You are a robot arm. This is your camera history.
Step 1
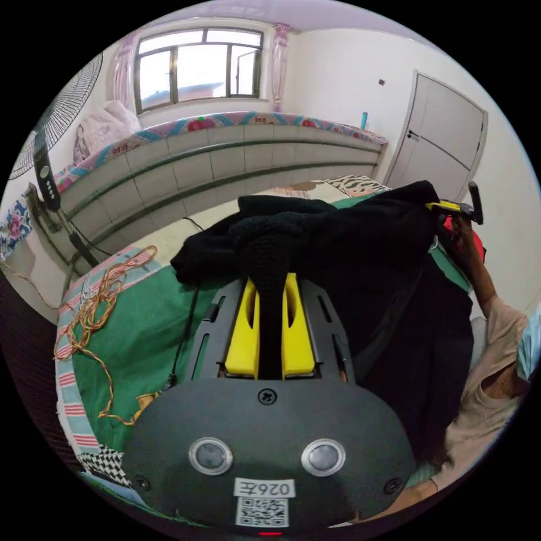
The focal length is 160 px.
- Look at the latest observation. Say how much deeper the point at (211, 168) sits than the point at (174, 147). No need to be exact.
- The point at (211, 168) sits 9 inches further back.
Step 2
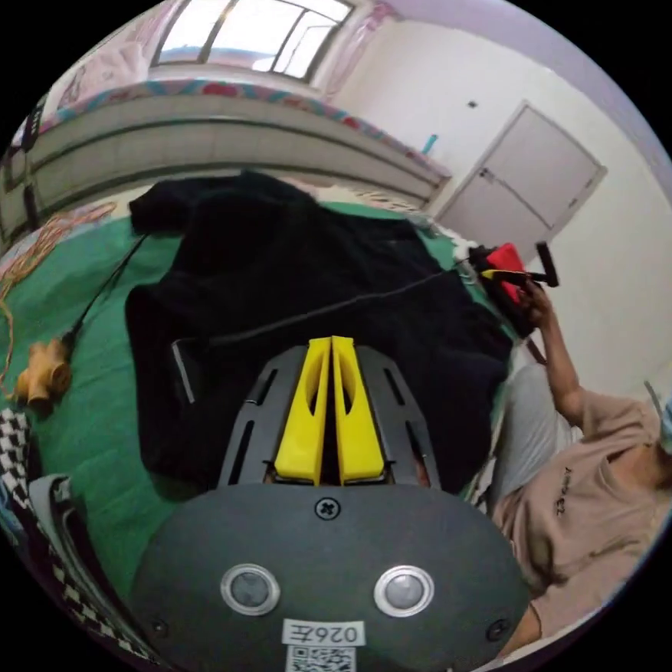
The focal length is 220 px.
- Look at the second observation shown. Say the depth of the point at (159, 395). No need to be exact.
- Approximately 8 inches.
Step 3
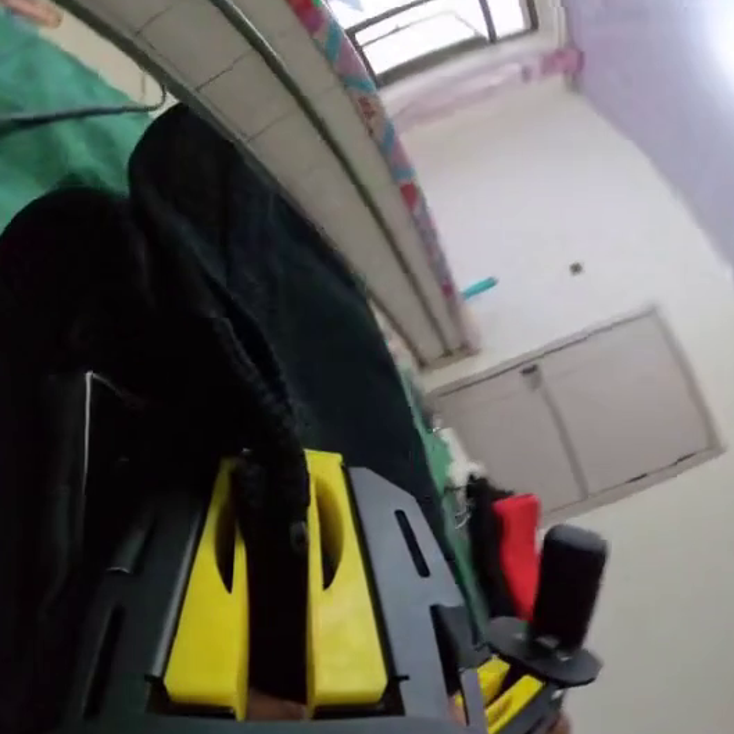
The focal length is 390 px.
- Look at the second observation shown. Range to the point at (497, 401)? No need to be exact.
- Its depth is about 17 inches.
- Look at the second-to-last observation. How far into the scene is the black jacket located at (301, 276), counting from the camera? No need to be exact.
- 14 inches from the camera.
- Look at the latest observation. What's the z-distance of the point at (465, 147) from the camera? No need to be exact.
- The camera is 152 inches from the point at (465, 147).
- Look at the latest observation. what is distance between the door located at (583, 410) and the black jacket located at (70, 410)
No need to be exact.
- About 128 inches.
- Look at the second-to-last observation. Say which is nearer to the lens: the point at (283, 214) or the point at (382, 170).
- The point at (283, 214) is closer.
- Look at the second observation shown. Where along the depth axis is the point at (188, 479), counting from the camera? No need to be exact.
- I'd say 6 inches.
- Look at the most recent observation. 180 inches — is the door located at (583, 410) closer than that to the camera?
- yes
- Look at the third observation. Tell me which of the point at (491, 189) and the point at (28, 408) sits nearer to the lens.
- The point at (28, 408) sits closer.
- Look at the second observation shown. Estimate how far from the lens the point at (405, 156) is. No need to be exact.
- About 61 inches.
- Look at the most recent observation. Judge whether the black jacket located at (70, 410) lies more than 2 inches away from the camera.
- yes
